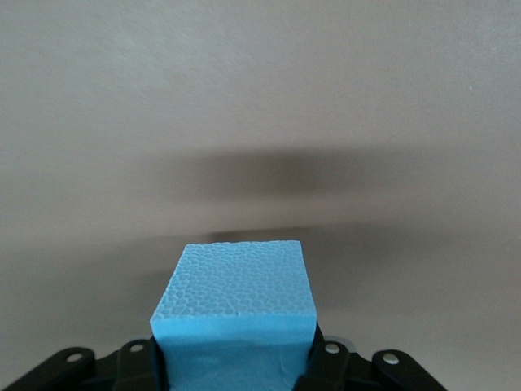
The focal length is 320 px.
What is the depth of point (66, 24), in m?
0.166
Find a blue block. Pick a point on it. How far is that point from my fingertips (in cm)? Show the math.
Where the fingertips would meet: pixel (243, 318), depth ≈ 16.4 cm
Blue block: pixel (234, 319), depth ≈ 11.0 cm
Forward = object depth - fingertip depth = 11.0 - 16.4 = -5.4 cm
Right of the fingertips ≈ 0.0 cm
Down from the fingertips ≈ -2.0 cm
Distance = sqrt(forward^2 + right^2 + down^2) = sqrt((-5.4)^2 + 0.0^2 + (-2.0)^2) = 5.8 cm
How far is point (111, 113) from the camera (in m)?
0.180
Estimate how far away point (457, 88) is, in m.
0.189
